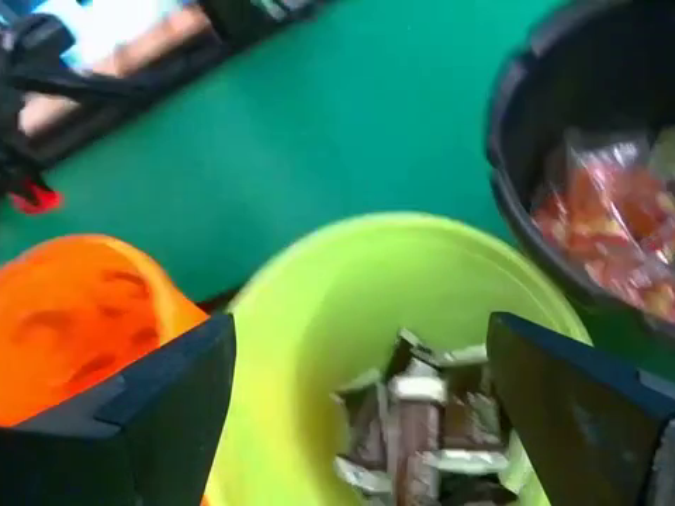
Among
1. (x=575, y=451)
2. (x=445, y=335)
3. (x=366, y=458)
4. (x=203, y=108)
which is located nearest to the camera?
(x=575, y=451)

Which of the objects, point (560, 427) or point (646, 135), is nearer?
point (560, 427)

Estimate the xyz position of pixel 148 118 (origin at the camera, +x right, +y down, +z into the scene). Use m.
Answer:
(-0.211, -0.149, 0.501)

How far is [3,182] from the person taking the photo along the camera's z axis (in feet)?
1.050

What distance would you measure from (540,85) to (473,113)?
0.151 meters

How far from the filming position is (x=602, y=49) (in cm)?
21.0

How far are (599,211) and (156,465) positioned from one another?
21.6 cm

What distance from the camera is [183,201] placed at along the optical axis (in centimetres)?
41.9

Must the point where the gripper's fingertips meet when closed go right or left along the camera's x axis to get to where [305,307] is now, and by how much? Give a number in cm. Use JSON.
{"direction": "left", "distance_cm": 2.3}

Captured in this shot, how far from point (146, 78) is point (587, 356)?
1.735ft

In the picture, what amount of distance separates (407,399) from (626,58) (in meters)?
0.196

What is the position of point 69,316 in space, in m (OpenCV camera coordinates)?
(-0.165, 0.039, 0.274)

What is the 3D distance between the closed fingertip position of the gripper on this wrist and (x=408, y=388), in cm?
14.6

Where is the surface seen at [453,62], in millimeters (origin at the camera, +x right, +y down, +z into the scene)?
(96, -159, 384)

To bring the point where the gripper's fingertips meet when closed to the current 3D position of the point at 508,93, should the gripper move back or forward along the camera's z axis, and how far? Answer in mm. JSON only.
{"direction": "forward", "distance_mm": 77}

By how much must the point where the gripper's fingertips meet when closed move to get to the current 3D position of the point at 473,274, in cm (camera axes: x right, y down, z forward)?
(5.0, -1.0, 8.5)

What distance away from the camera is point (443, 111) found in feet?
1.192

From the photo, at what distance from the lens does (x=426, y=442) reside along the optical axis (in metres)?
0.224

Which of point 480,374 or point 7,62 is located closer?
point 480,374

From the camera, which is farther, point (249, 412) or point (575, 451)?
point (249, 412)

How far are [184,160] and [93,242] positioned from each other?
23.8 centimetres

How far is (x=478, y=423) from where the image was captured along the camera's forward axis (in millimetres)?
217

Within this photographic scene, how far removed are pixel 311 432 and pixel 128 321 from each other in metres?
0.142

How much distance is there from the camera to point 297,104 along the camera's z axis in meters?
0.426

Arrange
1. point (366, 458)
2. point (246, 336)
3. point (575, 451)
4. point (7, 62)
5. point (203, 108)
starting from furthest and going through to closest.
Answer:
point (203, 108)
point (7, 62)
point (366, 458)
point (246, 336)
point (575, 451)

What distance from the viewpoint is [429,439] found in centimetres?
22.4

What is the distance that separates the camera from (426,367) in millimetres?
260
